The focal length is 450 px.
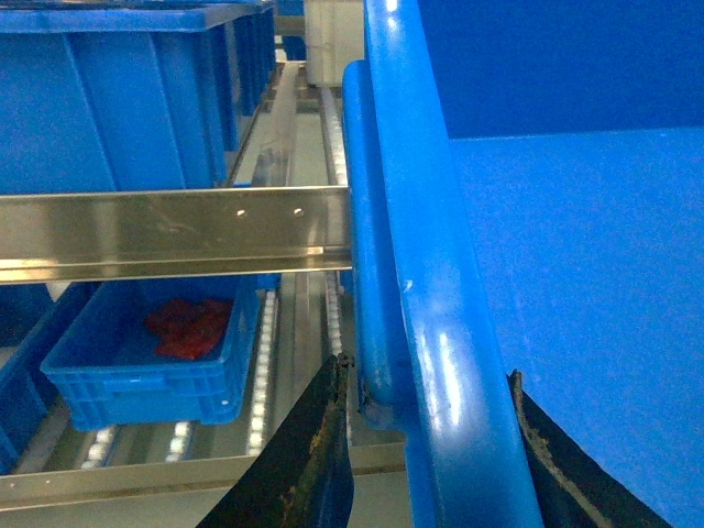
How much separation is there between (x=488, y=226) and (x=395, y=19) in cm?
16.6

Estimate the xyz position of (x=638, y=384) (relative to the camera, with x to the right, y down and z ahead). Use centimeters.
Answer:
(14.4, 5.8, 23.1)

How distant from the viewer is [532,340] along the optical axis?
240mm

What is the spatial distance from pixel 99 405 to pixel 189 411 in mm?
168

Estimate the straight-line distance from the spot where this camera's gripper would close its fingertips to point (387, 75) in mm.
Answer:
74

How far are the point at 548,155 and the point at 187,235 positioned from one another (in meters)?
0.323

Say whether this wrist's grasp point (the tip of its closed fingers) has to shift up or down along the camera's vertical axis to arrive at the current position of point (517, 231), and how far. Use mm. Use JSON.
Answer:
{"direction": "up", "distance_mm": 48}

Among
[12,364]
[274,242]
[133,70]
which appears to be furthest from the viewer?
[12,364]

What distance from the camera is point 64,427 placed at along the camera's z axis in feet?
2.995

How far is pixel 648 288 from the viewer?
0.259 m

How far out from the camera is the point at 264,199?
16.58 inches

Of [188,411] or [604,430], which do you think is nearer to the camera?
[604,430]

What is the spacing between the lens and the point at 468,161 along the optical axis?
11.70 inches

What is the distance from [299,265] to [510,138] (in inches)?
9.57

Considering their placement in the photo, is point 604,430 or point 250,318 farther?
point 250,318

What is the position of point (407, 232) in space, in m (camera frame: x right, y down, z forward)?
(0.009, -0.008, 0.086)

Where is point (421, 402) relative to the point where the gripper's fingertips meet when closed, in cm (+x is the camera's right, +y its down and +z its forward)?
(0.1, -0.2, -2.8)

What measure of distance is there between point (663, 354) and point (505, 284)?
0.091 meters

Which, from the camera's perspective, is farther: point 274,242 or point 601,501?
point 274,242

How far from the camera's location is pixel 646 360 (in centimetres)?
23.8

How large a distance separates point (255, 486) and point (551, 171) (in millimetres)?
290

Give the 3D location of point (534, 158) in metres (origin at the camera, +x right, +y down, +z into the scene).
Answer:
(0.116, -0.078, 0.302)

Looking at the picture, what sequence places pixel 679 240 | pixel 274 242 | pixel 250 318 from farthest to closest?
1. pixel 250 318
2. pixel 274 242
3. pixel 679 240

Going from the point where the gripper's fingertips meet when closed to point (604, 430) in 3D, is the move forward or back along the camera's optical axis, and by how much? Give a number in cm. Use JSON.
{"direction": "forward", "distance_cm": 11.7}

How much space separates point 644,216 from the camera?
281 millimetres

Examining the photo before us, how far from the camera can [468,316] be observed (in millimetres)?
78

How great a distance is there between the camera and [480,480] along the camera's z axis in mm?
69
